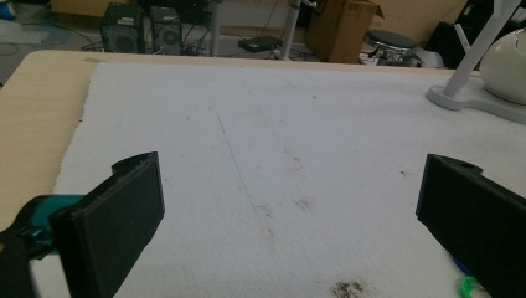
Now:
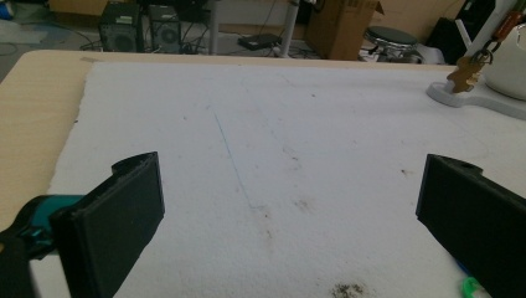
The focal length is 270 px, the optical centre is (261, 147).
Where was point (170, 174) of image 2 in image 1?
[173, 173]
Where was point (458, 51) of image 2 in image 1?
[457, 55]
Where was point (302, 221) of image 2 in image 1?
[303, 220]
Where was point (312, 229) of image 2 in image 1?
[312, 228]
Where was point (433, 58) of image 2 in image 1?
[432, 62]
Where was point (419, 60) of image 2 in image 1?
[419, 63]
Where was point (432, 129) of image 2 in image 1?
[431, 132]
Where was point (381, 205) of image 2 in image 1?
[381, 205]
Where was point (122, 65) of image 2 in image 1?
[125, 65]
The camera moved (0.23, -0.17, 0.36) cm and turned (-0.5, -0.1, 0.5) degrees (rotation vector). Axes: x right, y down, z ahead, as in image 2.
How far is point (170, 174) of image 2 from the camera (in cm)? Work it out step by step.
Match in image 1: (173, 173)
Lens distortion: small
With the camera's turn undone = (173, 173) rotated by (0.5, 0.1, -0.5) degrees = (174, 171)
Parallax in x = 174 - 170 = 4 px, too small to triangulate
Estimated depth ≈ 21.5 cm
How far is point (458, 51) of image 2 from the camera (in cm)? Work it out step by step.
Match in image 1: (457, 55)
Lens distortion: small
With the camera's turn undone = (457, 55) rotated by (0.5, 0.1, -0.5) degrees = (457, 51)
Parallax in x = 457 - 458 = -1 px, too small to triangulate
Estimated depth ≈ 222.5 cm
